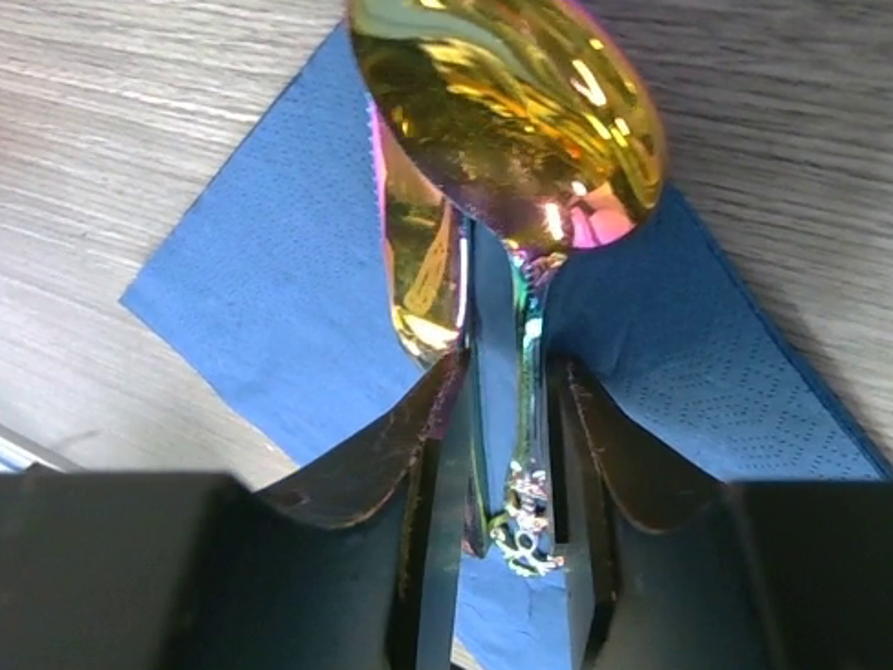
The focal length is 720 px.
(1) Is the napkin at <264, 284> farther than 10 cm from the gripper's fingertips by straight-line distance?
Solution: No
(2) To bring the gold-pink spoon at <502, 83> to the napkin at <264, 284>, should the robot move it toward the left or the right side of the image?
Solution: Left
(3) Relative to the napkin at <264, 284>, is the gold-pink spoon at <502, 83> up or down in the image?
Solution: Up
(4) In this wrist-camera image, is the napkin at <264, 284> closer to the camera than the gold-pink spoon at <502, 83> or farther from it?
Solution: Farther
